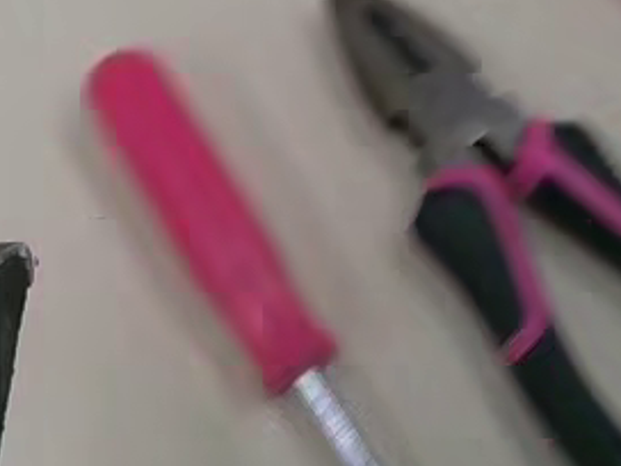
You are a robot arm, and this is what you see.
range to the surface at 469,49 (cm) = 23.6
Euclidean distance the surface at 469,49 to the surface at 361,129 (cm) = 3.9
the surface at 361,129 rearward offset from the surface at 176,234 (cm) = 3.0
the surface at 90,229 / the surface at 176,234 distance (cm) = 3.0
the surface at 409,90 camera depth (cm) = 20.9
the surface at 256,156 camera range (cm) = 22.0
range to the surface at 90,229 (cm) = 21.1
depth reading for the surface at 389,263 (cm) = 20.9
